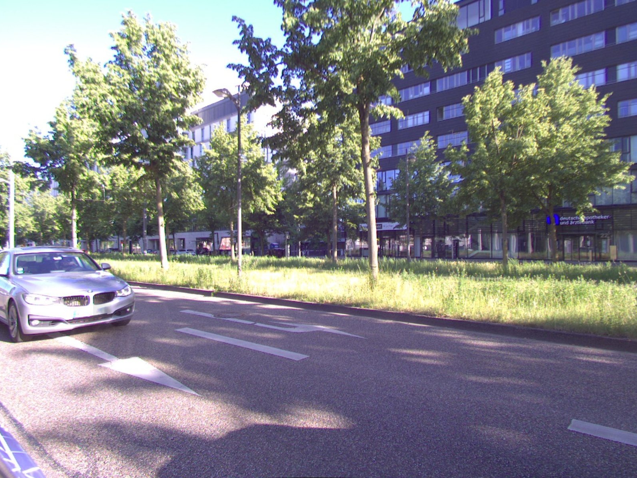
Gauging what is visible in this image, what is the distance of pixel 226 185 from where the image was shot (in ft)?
96.9

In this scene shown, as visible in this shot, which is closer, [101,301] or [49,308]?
[49,308]

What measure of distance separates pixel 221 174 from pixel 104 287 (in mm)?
23226

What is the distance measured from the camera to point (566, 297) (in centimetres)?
724

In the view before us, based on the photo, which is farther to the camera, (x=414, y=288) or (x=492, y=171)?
(x=492, y=171)

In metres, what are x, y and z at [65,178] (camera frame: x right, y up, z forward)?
(-15.14, 3.51, 23.63)

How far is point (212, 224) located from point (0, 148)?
2261 cm

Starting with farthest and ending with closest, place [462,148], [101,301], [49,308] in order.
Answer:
[462,148] → [101,301] → [49,308]

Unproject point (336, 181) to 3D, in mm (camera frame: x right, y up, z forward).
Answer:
(1096, 3436, 24611)

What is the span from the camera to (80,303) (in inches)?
263

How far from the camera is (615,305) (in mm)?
7030

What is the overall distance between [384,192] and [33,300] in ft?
154

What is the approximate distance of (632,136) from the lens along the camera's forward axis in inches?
1385

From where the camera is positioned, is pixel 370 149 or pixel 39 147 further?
pixel 39 147

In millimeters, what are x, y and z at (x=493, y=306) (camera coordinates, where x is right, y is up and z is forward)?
(3217, -1208, 7362)

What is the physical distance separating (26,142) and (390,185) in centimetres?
4407

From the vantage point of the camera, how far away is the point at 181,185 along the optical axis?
36623mm

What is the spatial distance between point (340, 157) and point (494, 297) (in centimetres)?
1779

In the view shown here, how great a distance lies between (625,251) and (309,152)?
120 ft

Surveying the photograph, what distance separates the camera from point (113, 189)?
42560 millimetres

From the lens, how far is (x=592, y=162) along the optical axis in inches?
959

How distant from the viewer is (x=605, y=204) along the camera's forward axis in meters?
36.3

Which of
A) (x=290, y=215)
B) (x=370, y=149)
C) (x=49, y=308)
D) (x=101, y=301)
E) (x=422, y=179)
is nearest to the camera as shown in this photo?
(x=49, y=308)
